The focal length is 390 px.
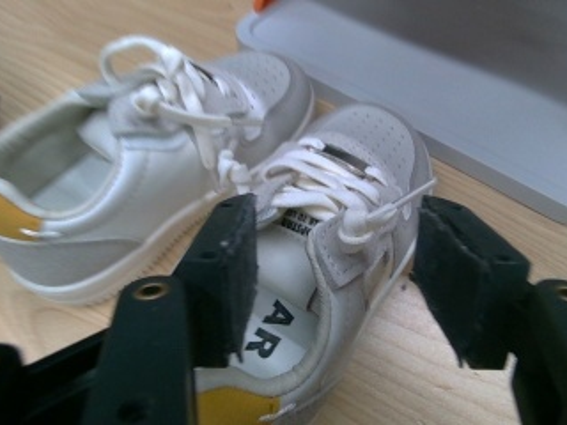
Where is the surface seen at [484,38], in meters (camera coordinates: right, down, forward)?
(0.129, -0.112, 0.238)

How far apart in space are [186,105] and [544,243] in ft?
0.566

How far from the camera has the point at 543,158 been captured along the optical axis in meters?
0.188

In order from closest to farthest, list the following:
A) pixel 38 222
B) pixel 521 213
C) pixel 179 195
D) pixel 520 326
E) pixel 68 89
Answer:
pixel 520 326 → pixel 38 222 → pixel 179 195 → pixel 521 213 → pixel 68 89

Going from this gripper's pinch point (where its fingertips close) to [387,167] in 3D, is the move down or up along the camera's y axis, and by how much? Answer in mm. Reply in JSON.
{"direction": "up", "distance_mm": 24}

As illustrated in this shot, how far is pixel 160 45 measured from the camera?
145 millimetres

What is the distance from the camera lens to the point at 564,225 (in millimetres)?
180

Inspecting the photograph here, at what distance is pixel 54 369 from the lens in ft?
0.216

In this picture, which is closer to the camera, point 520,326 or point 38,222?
point 520,326

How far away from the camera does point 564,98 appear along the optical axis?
0.684 feet

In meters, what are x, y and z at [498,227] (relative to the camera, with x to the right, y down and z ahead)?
(0.105, 0.007, 0.181)

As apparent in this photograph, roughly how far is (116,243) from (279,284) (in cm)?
6.8

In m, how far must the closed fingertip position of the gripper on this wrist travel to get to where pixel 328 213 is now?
0.020

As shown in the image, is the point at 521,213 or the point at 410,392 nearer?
the point at 410,392

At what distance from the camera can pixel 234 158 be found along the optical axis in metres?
0.167

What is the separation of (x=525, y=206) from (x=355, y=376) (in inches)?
4.75

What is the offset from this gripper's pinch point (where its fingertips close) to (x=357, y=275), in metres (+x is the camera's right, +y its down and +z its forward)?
(0.008, 0.013, 0.008)

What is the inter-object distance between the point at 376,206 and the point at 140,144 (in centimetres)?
8.8

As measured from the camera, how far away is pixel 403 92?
0.218m

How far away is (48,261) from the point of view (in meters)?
0.148

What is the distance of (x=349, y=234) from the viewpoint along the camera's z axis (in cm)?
10.8

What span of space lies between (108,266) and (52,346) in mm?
43

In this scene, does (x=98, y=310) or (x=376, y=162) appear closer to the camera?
(x=376, y=162)

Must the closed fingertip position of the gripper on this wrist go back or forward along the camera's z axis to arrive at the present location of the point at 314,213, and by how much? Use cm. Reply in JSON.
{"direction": "forward", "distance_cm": 2.1}

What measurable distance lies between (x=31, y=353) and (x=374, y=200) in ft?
0.503

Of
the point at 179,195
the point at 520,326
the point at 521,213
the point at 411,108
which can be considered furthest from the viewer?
the point at 411,108

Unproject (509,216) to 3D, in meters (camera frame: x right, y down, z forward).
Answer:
(0.112, 0.002, 0.184)
